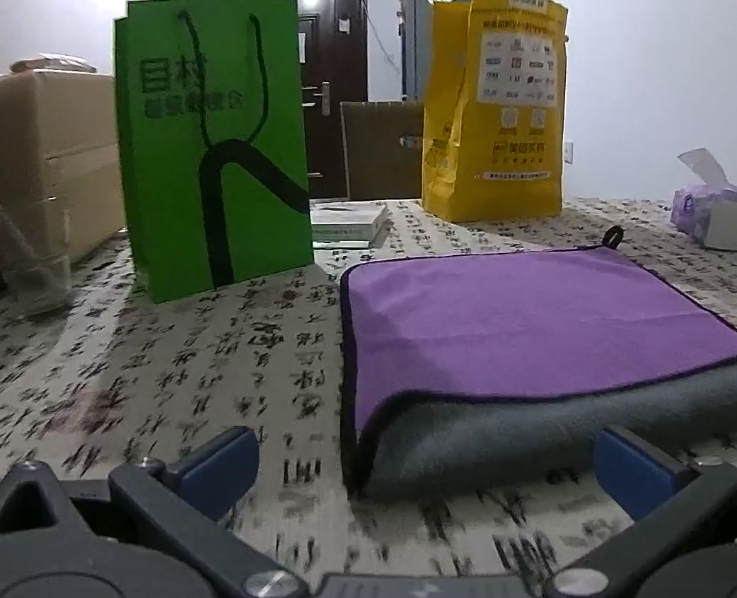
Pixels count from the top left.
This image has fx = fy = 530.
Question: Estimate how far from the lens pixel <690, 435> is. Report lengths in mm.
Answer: Its depth is about 224 mm.

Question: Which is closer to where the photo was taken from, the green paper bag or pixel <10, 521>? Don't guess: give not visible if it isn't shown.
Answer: Pixel <10, 521> is closer to the camera.

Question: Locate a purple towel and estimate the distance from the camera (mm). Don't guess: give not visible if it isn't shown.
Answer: <523, 324>, 368 mm

